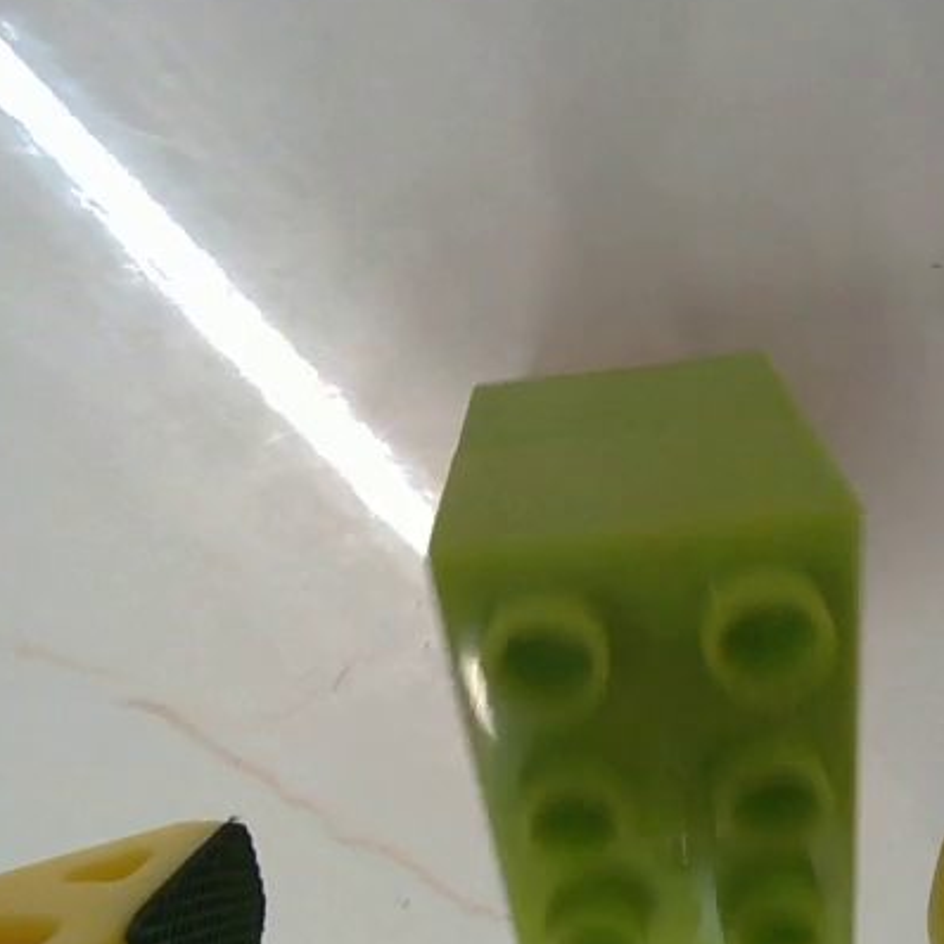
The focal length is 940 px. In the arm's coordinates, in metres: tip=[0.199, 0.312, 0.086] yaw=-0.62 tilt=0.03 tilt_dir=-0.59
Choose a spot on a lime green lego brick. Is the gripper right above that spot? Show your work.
Lime green lego brick: pixel (643, 544)
Where the gripper would land: (592, 867)
Error right in the picture ≈ 0.004 m
Error up in the picture ≈ 0.041 m
Picture right, in the arm's axes = (cos(yaw), sin(yaw)) = (cos(-0.62), sin(-0.62)) = (0.814, -0.581)
Picture up, in the arm's axes = (-sin(yaw), cos(yaw)) = (0.581, 0.814)
Move = error right · picture right + error up · picture up = 0.004 · (0.814, -0.581) + 0.041 · (0.581, 0.814) = (0.027, 0.031) m
Goal = tip + move = (0.199, 0.312) + (0.027, 0.031) = (0.226, 0.343) m
Distance to move = √(0.027² + 0.031²) = 0.041 m
Lined up (within 0.02 m)? 0.041 ≥ 0.02, so no
